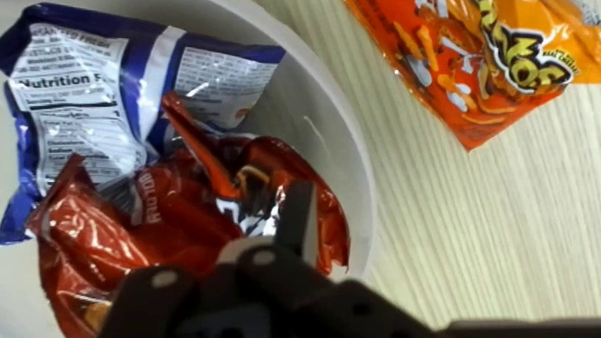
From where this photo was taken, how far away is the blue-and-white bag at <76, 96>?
approx. 252 mm
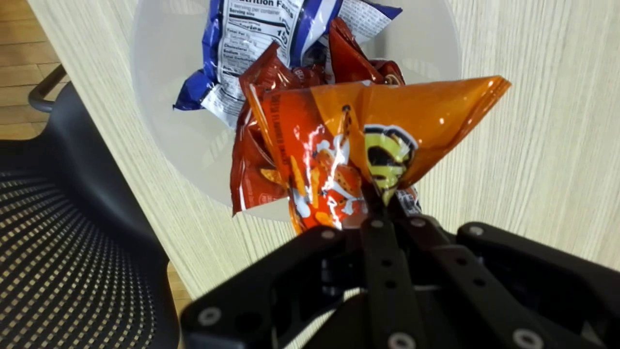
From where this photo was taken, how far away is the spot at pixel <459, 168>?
approx. 350 mm
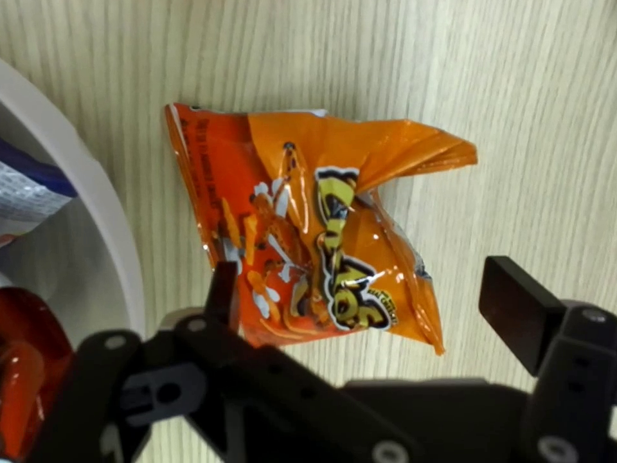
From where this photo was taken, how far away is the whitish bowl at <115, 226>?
approx. 130 mm
